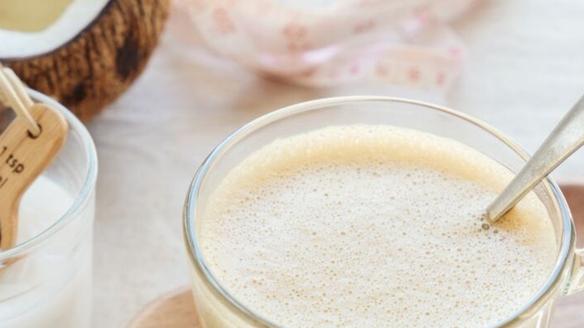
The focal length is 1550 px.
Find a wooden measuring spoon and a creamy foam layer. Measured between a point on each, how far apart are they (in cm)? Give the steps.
Wooden measuring spoon: at (15, 174), depth ~ 43.6 cm
Creamy foam layer: at (373, 262), depth ~ 37.4 cm
Gap in the image plane ~ 10.0 cm
Depth gap = 43.6 - 37.4 = 6.2 cm
Straight-line distance = sqrt(gap in the image plane**2 + depth gap**2) = sqrt(10.0**2 + 6.2**2) = 11.8 cm
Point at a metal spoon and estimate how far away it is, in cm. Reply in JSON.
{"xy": [577, 129], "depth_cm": 38.0}
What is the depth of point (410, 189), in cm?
39.8
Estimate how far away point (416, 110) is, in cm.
41.1
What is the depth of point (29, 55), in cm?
49.3
